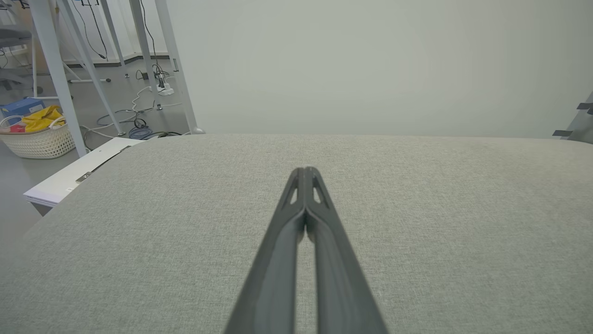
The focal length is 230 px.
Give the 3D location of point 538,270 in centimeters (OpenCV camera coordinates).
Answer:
(24.8, 11.4, 21.5)

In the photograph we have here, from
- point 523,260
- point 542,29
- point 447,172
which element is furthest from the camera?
point 542,29

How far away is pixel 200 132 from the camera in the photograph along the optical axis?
29.35 inches

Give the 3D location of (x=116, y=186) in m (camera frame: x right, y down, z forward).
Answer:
(-0.273, 0.041, 0.335)

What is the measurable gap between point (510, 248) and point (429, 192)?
3.99 inches

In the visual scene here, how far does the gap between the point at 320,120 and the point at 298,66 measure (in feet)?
0.562

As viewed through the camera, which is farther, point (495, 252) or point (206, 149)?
point (206, 149)

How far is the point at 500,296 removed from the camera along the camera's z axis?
0.198 m

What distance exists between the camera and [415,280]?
0.211 m

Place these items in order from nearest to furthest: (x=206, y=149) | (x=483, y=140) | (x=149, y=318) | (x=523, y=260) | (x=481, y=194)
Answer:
1. (x=149, y=318)
2. (x=523, y=260)
3. (x=481, y=194)
4. (x=206, y=149)
5. (x=483, y=140)

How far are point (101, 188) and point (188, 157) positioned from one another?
0.432 ft

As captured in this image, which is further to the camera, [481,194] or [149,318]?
[481,194]

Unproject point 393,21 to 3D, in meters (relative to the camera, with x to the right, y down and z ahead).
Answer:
(0.232, -0.329, 0.525)

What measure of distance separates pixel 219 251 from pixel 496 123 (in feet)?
2.723

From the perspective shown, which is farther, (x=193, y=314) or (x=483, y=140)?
(x=483, y=140)

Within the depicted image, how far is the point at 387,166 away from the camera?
0.356 meters

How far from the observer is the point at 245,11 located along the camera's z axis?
0.534 m

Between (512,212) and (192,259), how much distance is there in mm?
388

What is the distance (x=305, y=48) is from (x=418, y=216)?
1.578ft

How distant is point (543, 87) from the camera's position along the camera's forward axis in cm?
58.7

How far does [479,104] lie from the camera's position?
0.627 metres

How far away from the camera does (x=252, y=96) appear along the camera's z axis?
2.171ft

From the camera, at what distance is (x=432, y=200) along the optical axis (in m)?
0.294
